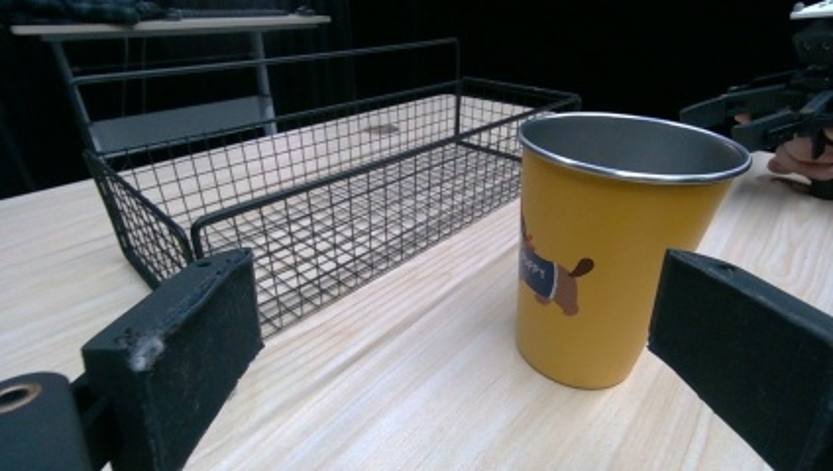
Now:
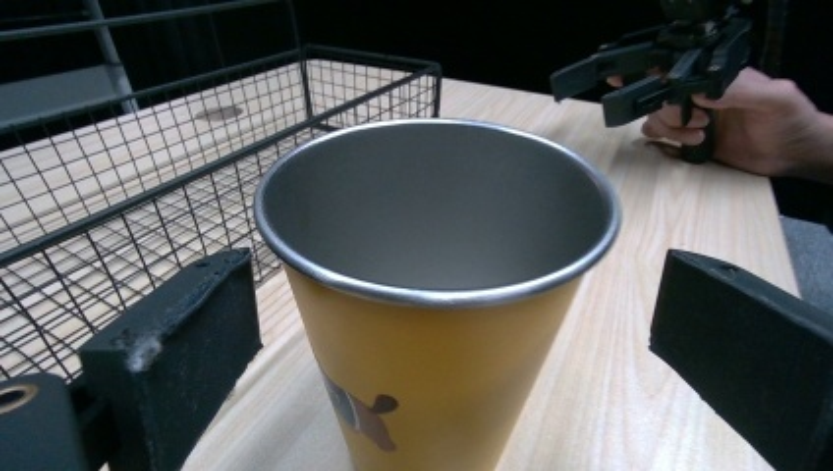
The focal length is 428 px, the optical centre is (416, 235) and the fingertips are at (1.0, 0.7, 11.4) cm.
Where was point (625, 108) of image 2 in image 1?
[755, 138]
